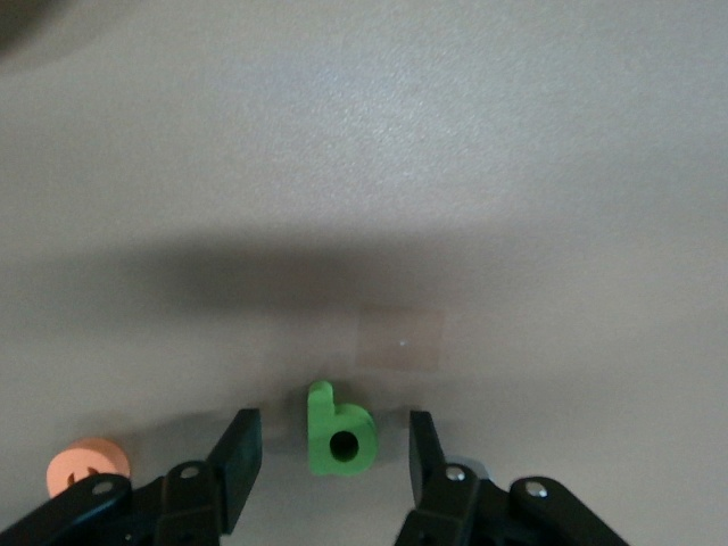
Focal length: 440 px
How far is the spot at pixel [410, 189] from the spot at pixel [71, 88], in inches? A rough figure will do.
5 in
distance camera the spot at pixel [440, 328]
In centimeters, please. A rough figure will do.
16 cm
